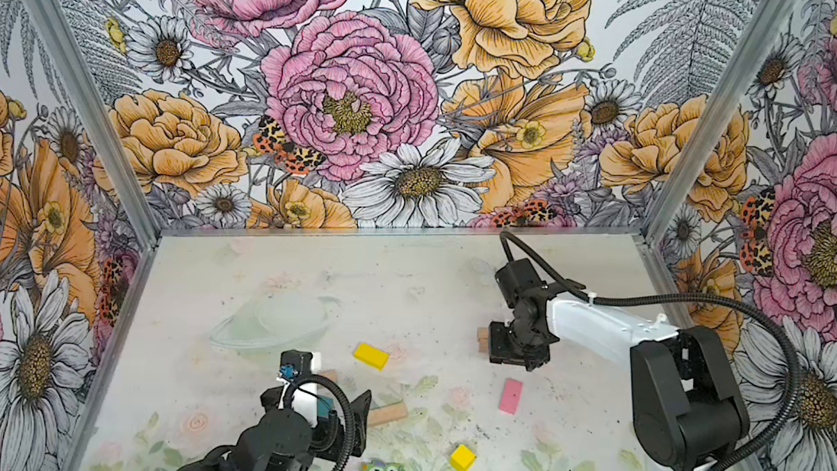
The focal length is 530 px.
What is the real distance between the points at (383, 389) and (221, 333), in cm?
35.1
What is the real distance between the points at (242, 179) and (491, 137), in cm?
54.2
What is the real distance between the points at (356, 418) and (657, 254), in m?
0.952
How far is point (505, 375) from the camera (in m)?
1.001
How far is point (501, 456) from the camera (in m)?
0.903
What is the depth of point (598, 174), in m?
1.159
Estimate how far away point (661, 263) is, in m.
1.250
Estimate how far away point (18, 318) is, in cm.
82.5
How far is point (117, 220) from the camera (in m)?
1.136
